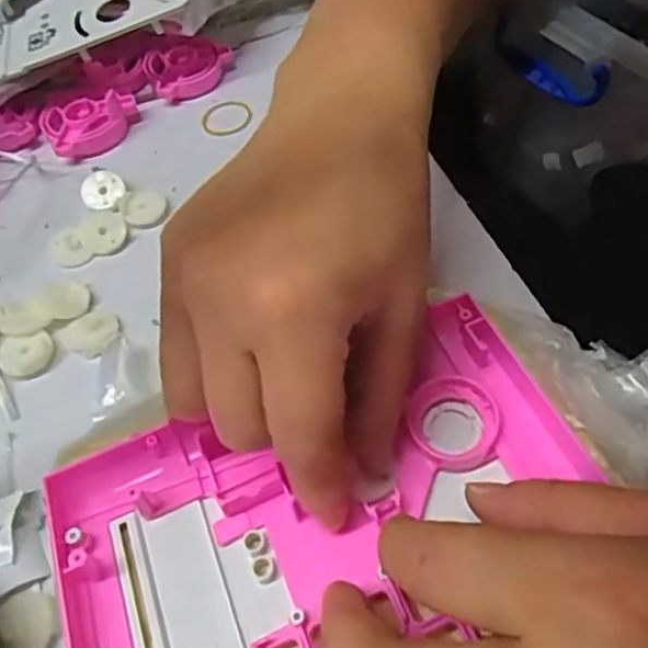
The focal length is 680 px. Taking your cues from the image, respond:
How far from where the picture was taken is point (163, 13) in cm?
36.0

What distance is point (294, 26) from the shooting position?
0.448 meters

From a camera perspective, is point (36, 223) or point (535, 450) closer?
point (535, 450)

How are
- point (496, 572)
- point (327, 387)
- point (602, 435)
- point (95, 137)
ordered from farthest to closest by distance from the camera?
point (95, 137)
point (602, 435)
point (327, 387)
point (496, 572)

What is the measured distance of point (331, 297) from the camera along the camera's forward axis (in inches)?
6.93

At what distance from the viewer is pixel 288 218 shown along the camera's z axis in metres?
0.179

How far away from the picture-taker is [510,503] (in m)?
0.200

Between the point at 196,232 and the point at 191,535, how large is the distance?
10.4 cm

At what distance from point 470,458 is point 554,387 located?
38mm

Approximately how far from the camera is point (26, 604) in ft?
0.834

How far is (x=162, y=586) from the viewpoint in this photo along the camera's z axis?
231 mm

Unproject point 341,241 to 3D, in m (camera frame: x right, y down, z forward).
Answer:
(0.005, -0.022, 0.178)

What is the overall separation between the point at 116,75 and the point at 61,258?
14.3cm

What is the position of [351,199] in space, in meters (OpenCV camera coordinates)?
(0.008, -0.035, 0.183)

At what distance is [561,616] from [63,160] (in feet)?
1.129

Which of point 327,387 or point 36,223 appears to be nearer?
point 327,387

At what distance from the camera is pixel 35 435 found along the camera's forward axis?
0.296 m

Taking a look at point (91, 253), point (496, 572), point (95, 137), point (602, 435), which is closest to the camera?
point (496, 572)

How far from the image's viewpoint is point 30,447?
293 millimetres

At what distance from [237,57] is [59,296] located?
20.3cm

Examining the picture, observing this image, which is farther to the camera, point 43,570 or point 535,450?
point 43,570

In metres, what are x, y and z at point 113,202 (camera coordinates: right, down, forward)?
(-0.112, -0.066, 0.358)

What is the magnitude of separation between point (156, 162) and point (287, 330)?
9.72 inches
